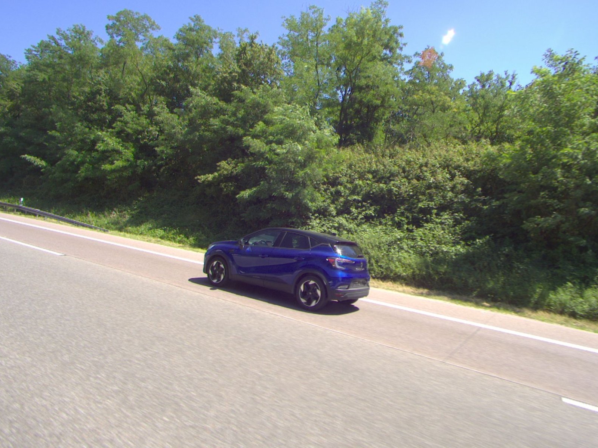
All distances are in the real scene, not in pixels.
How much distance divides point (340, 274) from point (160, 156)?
1026 inches

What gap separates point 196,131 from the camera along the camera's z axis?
2730 centimetres

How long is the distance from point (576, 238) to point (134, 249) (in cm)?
1716

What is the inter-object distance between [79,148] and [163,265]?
93.3 feet

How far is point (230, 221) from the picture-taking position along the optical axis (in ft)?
77.8

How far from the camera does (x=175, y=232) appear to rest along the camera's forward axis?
75.3ft

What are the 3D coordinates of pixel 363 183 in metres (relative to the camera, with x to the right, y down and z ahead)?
(3.69, -2.23, 21.01)

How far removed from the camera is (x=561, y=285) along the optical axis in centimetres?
1250

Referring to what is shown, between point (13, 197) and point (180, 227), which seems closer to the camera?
point (180, 227)

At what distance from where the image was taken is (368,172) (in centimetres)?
2195

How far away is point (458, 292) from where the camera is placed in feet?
43.7

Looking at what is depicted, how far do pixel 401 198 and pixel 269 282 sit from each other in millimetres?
13163

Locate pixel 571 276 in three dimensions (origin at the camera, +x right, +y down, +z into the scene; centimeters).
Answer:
(977, 179, 1259)

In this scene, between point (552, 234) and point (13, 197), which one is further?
point (13, 197)

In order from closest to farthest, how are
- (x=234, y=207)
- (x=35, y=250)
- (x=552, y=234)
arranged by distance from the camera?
(x=35, y=250)
(x=552, y=234)
(x=234, y=207)

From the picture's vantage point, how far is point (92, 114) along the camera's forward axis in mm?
38382

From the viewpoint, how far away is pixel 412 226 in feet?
54.7

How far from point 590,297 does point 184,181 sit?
27.1 m

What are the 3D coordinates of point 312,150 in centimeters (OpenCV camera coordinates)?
(77, -379, 1988)

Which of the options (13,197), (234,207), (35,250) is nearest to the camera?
(35,250)

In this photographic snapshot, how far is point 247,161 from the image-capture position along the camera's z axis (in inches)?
907

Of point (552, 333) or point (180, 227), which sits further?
point (180, 227)

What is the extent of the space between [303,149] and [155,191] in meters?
16.8
